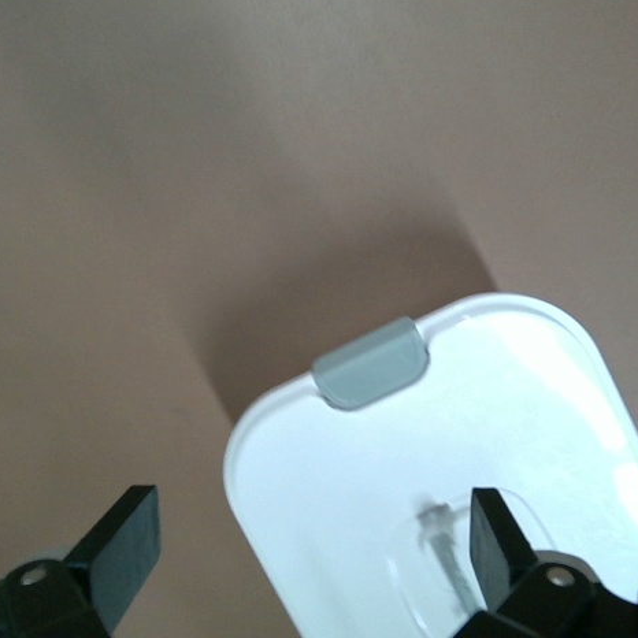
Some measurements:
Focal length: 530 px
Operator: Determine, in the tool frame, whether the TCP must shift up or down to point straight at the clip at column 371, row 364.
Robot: Up
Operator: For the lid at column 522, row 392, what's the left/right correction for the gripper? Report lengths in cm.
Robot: 10.9 centimetres right
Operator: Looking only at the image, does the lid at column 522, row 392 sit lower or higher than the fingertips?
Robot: Higher
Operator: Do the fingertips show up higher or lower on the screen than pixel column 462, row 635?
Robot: Higher
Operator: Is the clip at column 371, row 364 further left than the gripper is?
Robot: Nope
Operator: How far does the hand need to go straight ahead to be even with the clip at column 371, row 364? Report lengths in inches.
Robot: Approximately 5.4 inches
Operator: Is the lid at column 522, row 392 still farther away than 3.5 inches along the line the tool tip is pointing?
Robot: Yep
